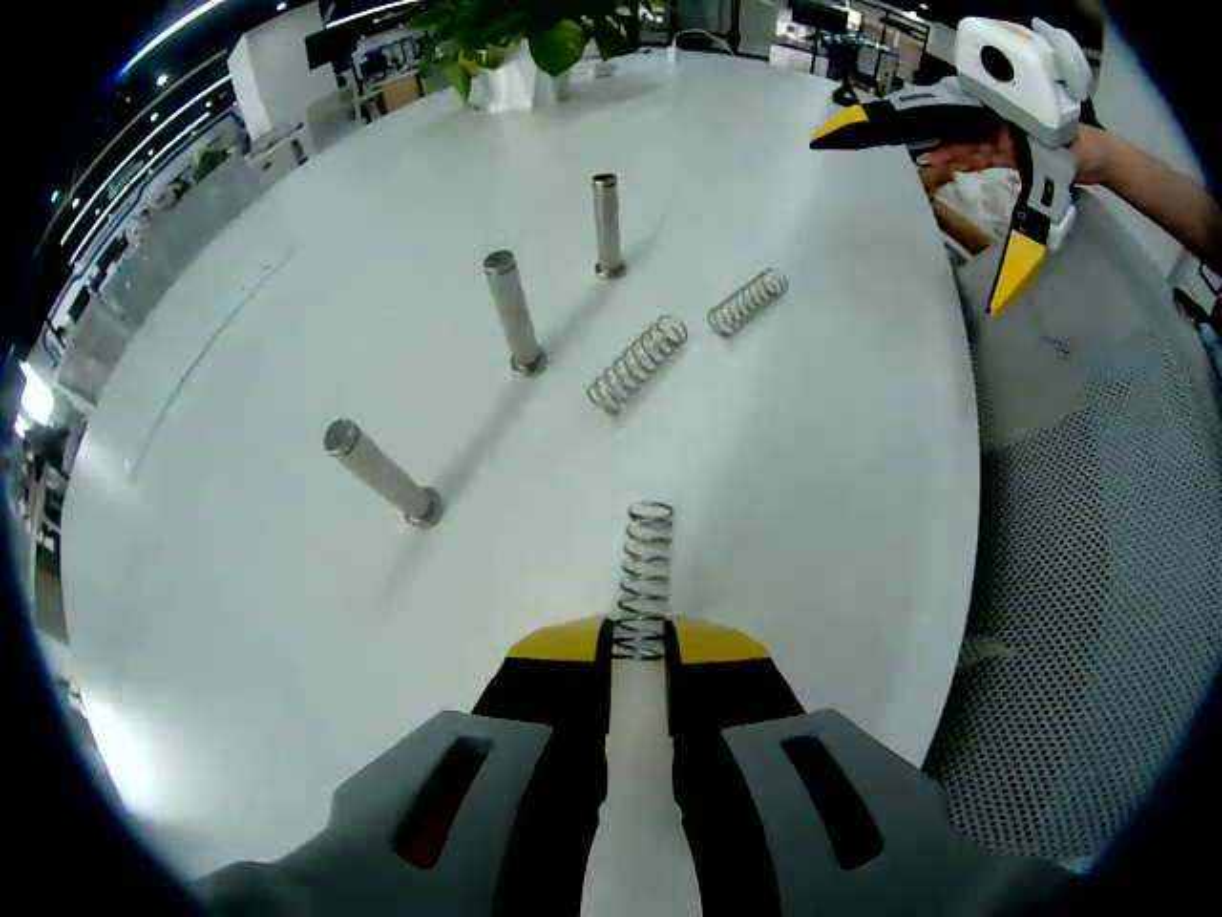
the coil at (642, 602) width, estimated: 0.6 in
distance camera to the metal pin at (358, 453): 3.7 in
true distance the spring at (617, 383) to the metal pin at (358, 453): 4.1 in
